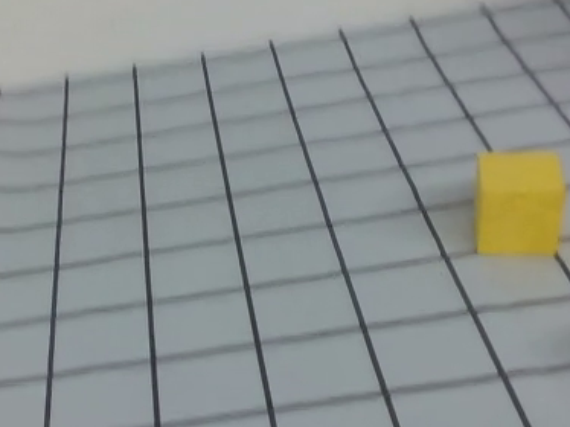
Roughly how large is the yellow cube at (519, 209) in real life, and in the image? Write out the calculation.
Actual size ≈ 5.2 cm
Edges: (519, 254), (521, 151)
Size in the image = √((521 − 519)² + (254 − 151)²) = 103 px
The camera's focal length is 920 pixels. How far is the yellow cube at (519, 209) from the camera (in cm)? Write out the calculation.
Distance from the camera = focal length × actual size / size in the image = 920 × 5.2 / 103 = 46.4 cm
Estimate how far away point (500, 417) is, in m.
0.39
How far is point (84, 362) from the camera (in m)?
0.45
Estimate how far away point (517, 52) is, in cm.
64.0
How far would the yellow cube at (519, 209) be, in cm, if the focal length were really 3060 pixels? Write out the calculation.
Distance from the camera = focal length × actual size / size in the image = 3060 × 5.2 / 103 = 154.5 cm
